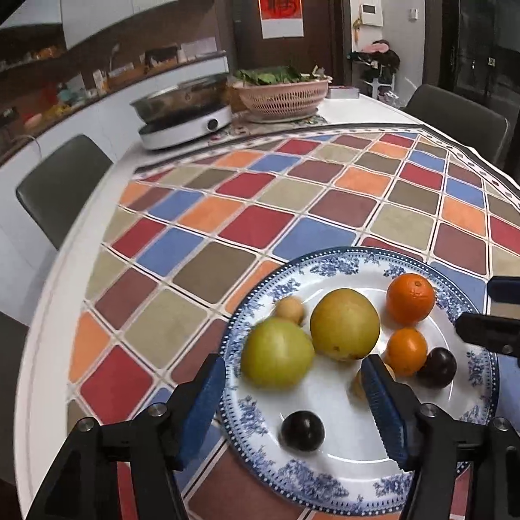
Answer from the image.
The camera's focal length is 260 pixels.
The pan and the checkered tablecloth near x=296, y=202 differ in depth, and the closer of them is the checkered tablecloth.
The estimated width of the green-yellow pear near x=276, y=358 is 44 mm.
The span of the larger yellow pear near x=344, y=329 from edge to edge is 48 mm.
The green-yellow pear near x=276, y=358 and the larger yellow pear near x=344, y=329 sit about 46 mm from each other.
